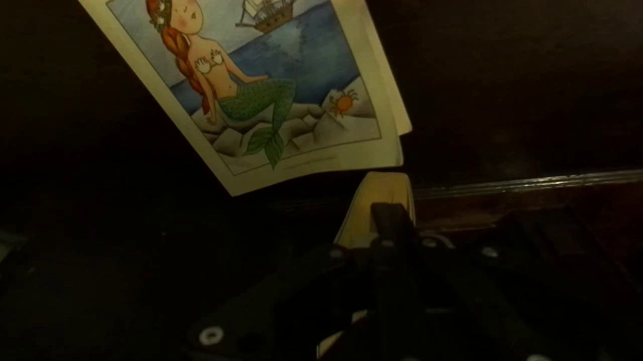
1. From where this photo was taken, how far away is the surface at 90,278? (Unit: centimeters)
approximately 17.3 centimeters
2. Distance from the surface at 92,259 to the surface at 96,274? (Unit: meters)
approximately 0.008 meters
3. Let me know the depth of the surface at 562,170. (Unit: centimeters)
approximately 25.0 centimeters
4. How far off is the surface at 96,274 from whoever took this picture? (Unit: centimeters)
approximately 17.6 centimeters
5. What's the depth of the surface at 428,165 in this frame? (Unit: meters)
approximately 0.251 meters
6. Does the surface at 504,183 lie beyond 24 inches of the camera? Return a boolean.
false
